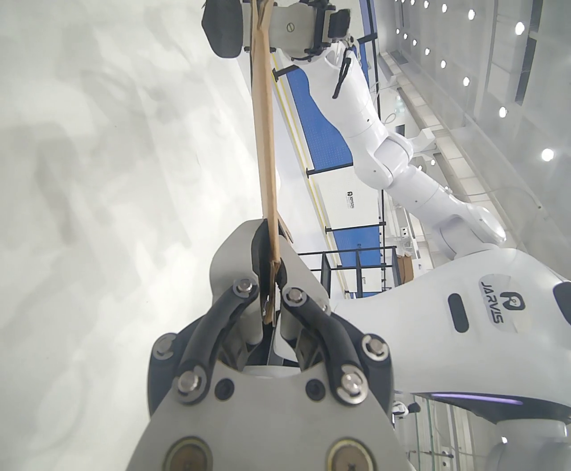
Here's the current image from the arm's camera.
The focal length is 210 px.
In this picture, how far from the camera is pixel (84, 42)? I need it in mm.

approx. 201 mm

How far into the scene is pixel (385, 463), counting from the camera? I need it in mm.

approx. 44 mm

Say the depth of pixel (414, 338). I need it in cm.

approx. 38.9 cm

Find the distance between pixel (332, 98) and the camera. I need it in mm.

approx. 343 mm

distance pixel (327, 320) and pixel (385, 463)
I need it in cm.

approx. 4.1 cm

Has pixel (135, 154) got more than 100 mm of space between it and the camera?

yes

